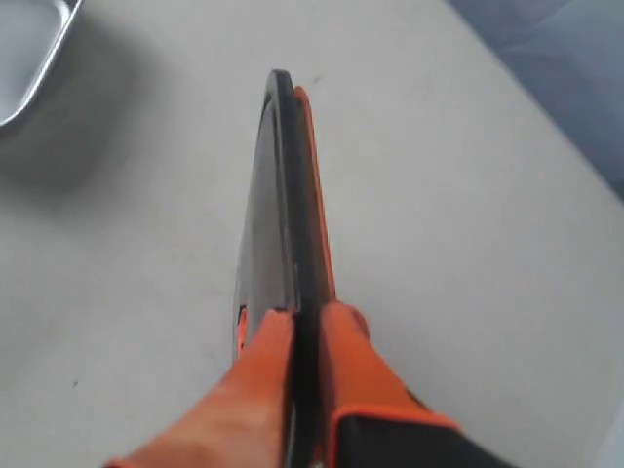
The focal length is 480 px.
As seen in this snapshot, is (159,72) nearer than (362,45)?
Yes

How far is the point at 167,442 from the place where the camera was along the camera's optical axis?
65 millimetres

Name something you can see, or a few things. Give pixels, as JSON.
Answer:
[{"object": "lid", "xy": [284, 194]}]

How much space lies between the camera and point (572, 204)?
1.676 feet

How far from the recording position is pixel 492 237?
461 millimetres

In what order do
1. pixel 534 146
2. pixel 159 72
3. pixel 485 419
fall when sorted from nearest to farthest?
pixel 159 72 → pixel 485 419 → pixel 534 146

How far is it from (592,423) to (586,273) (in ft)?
0.484

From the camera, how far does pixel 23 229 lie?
30.7 centimetres

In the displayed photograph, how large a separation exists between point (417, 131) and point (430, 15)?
125mm

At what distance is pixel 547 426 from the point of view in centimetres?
45.3

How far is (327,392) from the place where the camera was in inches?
3.08

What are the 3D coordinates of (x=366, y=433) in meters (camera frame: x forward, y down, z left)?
(0.066, 0.030, -0.008)

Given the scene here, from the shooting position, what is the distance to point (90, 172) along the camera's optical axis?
0.329 metres

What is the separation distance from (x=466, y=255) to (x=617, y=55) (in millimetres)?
260

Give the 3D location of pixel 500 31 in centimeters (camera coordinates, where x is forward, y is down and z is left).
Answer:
(55.3, -20.7, -21.7)

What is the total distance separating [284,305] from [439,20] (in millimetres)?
445

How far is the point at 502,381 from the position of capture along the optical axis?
0.440 metres

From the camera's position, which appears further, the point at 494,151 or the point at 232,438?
the point at 494,151
